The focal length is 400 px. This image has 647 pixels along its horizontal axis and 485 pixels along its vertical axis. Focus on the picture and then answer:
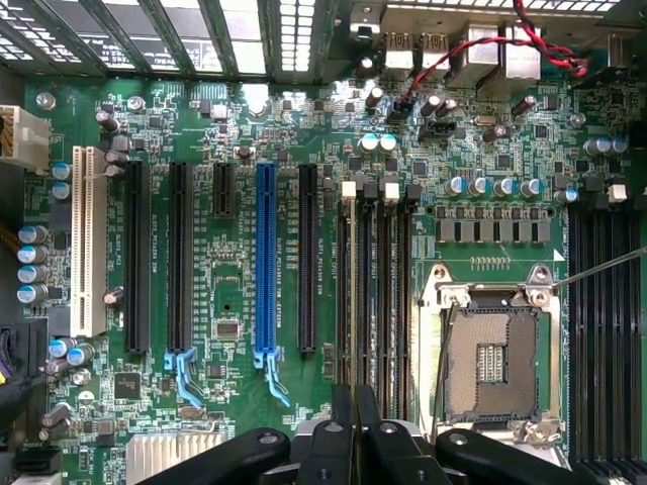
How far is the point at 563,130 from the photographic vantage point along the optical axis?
0.21 metres

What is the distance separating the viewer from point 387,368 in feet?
0.66

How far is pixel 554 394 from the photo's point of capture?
0.690ft

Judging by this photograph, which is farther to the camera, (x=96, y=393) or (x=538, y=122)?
(x=538, y=122)

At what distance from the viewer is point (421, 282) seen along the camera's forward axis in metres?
0.21

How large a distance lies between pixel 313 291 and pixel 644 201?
0.17 metres

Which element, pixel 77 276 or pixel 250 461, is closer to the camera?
pixel 250 461

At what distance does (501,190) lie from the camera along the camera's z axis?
204mm

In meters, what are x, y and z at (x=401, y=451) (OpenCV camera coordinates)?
(0.018, 0.047, 0.090)

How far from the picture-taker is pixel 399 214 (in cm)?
20.2

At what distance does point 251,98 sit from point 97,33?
0.229 ft

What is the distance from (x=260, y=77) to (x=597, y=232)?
0.638 feet

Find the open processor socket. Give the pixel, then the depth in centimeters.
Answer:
(495, 355), 20.7 centimeters

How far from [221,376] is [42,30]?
0.17 m

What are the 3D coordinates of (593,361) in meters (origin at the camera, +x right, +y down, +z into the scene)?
(0.145, 0.061, 0.211)

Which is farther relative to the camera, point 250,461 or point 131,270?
point 131,270

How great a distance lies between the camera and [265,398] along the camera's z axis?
0.651ft

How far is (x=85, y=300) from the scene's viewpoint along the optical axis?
178 mm
